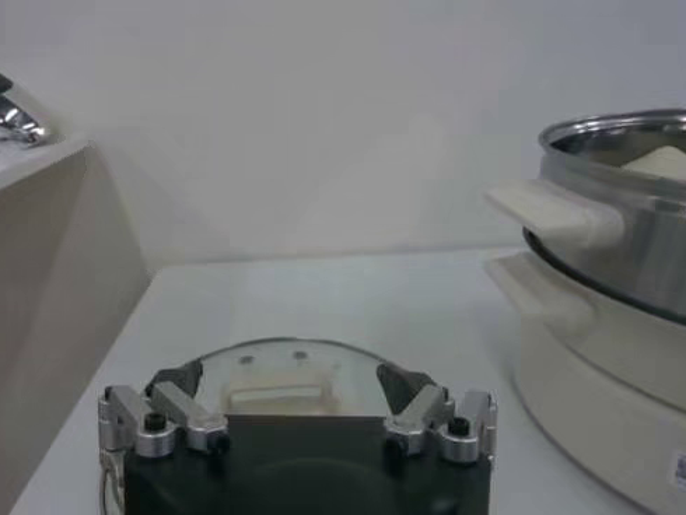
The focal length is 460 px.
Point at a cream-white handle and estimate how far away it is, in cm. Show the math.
Pixel: (569, 219)
Edge pixels: (491, 190), (618, 239)
Apparent span = √((618 − 491)² + (239 − 190)²) = 136 px
Actual span ≈ 8.2 cm
Depth = focal length × actual span ÷ apparent span = 460 × 8.2 ÷ 136 = 27.7 cm
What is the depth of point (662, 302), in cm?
24.6
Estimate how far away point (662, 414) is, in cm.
26.7
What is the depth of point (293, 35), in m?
0.58
